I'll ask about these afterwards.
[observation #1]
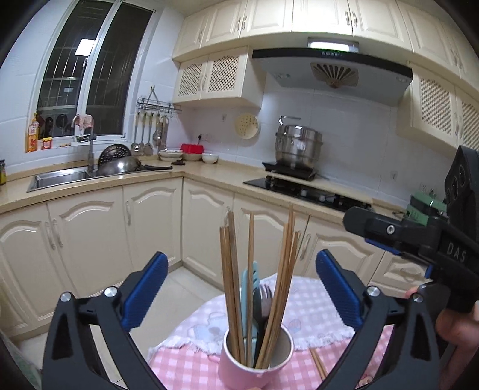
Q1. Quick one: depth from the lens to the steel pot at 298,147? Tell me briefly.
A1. Depth: 95.4 centimeters.

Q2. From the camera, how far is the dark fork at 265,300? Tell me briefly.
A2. About 19.5 centimeters from the camera.

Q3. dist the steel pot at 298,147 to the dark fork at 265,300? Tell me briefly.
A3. 90.9 centimeters

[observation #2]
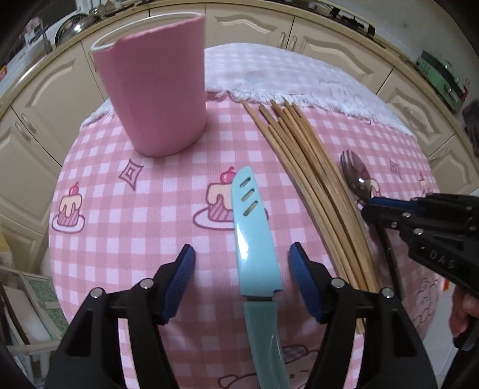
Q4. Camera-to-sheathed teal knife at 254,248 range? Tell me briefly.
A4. Looks like 12.1 centimeters.

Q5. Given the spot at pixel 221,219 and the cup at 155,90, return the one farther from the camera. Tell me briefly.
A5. Farther: the spot at pixel 221,219

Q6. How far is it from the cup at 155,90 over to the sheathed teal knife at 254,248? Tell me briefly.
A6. roughly 12.2 centimeters

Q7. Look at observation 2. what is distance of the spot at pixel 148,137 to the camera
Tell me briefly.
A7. Estimated at 12.6 centimeters.

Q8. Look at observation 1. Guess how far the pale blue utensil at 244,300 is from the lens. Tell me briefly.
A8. I'd say 18.9 centimeters.

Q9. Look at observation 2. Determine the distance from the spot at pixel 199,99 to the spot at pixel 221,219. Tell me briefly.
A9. Around 9.6 centimeters, point to point.

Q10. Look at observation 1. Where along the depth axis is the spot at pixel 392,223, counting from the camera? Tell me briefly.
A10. The spot at pixel 392,223 sits about 8.3 centimeters away.

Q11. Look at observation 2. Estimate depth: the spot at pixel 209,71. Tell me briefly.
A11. Close to 20.7 centimeters.

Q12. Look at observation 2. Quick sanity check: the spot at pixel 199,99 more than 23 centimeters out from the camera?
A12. no

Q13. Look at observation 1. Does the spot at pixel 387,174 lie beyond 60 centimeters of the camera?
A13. yes

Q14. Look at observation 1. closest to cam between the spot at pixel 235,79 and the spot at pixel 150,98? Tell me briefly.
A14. The spot at pixel 235,79 is in front.

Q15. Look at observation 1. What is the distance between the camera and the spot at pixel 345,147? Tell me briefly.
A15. 111.3 centimeters.

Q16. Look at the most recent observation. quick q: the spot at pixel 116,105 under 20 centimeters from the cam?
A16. yes

